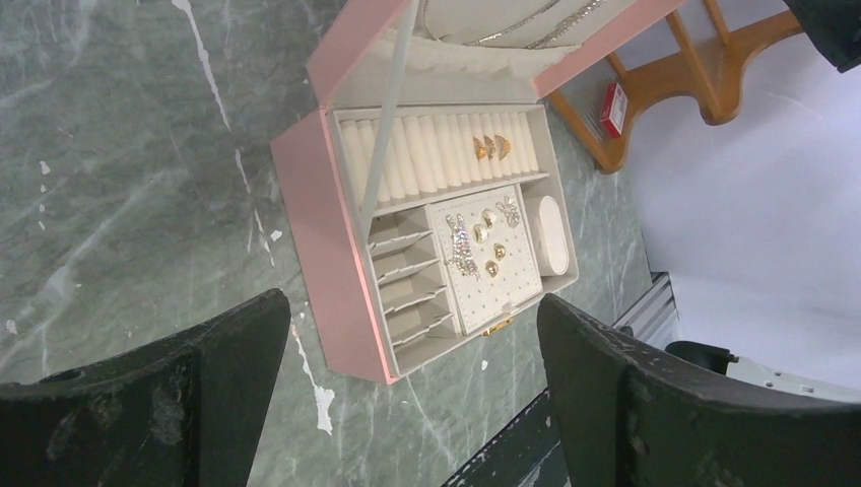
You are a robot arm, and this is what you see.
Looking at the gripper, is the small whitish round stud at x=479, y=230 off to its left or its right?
right
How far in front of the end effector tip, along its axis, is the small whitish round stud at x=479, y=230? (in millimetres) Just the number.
139
